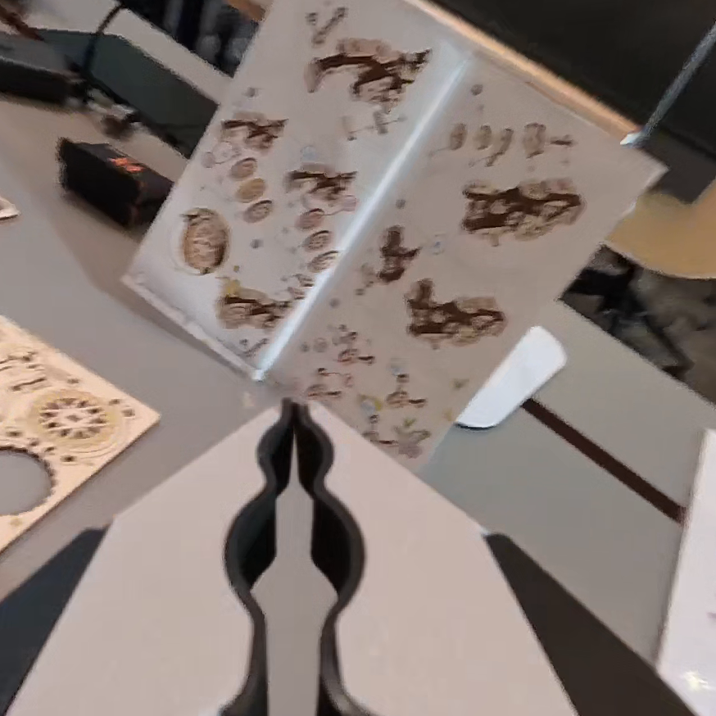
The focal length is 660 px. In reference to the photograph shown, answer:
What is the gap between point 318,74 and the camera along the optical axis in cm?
29.9

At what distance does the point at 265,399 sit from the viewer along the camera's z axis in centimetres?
31.6

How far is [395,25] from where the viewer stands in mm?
288

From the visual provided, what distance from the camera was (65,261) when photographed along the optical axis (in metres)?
0.341

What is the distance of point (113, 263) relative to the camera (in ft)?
1.170

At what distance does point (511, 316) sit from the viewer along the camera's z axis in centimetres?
27.8
